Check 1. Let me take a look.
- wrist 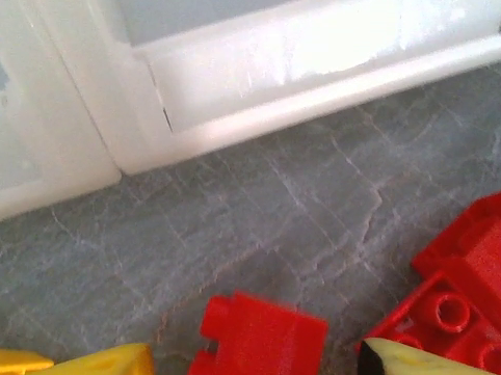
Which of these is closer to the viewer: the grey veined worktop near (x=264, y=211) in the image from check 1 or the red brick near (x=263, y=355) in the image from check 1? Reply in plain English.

The red brick is closer to the camera.

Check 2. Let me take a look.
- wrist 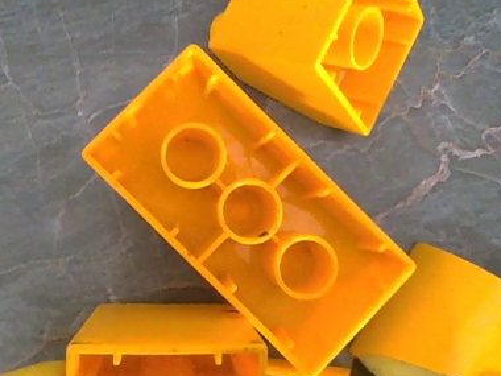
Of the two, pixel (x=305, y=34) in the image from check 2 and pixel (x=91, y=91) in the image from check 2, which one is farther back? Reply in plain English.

That would be pixel (x=91, y=91) in the image from check 2.

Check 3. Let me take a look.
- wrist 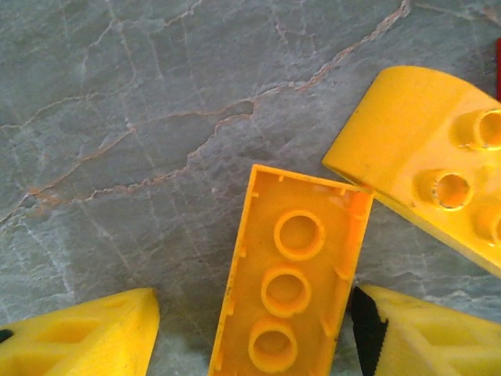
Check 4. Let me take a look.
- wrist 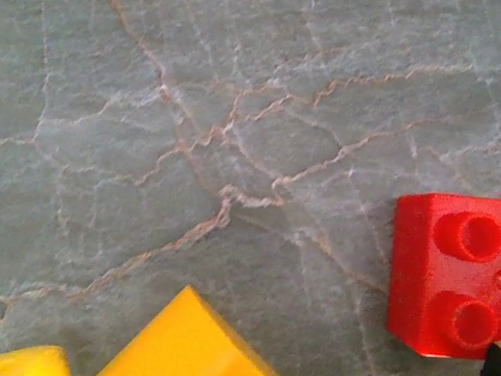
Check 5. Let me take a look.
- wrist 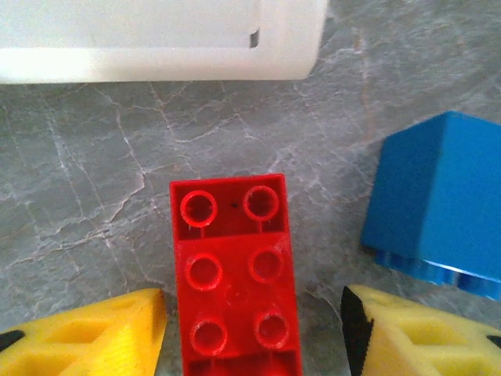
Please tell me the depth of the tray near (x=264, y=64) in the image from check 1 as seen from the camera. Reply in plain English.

That's 9.5 cm.

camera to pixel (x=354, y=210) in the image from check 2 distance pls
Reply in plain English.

10.7 cm from the camera.

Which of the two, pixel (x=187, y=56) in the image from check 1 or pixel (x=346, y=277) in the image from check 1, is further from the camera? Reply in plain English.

Pixel (x=346, y=277) in the image from check 1 is deeper.

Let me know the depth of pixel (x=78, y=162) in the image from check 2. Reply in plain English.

Somewhere near 12.0 cm.

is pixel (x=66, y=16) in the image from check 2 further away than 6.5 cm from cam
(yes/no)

Yes

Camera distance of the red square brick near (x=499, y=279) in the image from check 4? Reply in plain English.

9.2 cm or so.

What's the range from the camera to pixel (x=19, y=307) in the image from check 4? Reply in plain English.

Close to 10.4 cm.

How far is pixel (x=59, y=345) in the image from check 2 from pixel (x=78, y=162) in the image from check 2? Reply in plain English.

Straight line: 4.3 cm.

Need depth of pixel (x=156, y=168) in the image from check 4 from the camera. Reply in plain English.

I'd estimate 10.9 cm.

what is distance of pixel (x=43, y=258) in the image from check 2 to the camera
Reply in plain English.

11.8 cm from the camera.

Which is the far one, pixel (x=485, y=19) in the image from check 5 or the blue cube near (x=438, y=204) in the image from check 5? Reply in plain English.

Pixel (x=485, y=19) in the image from check 5 is further away.

